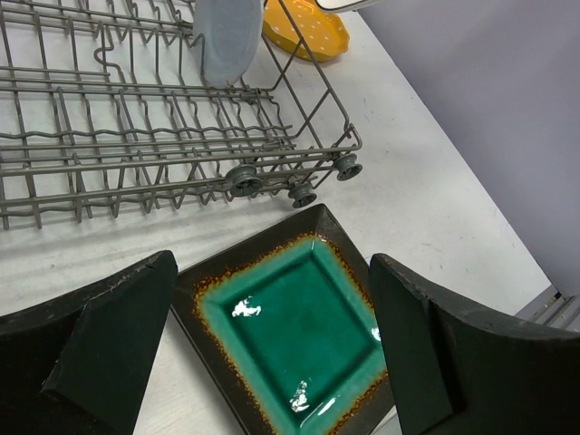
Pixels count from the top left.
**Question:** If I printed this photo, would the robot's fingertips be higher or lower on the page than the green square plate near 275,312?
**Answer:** higher

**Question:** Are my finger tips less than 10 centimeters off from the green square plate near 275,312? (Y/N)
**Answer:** N

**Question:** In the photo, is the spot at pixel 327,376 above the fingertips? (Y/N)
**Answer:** N

